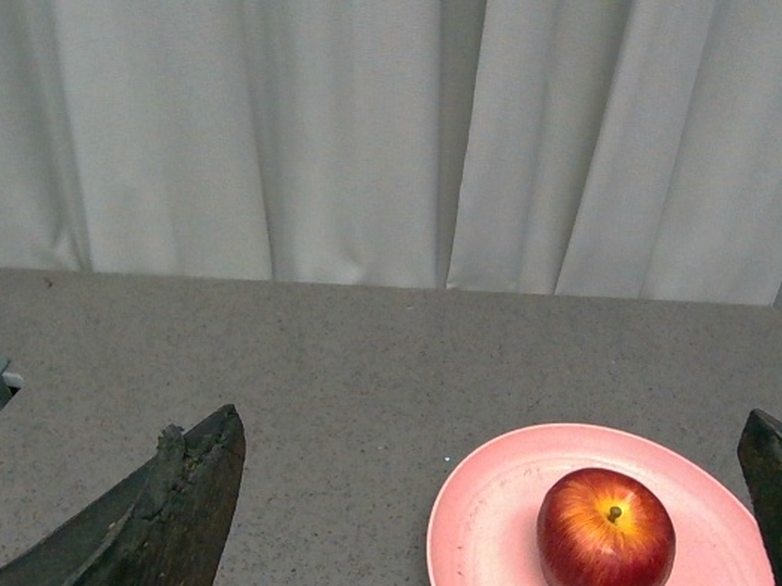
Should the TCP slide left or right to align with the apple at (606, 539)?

Right.

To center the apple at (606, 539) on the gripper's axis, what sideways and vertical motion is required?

88 mm to the right / 207 mm down.

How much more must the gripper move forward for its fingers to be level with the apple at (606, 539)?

148 mm.

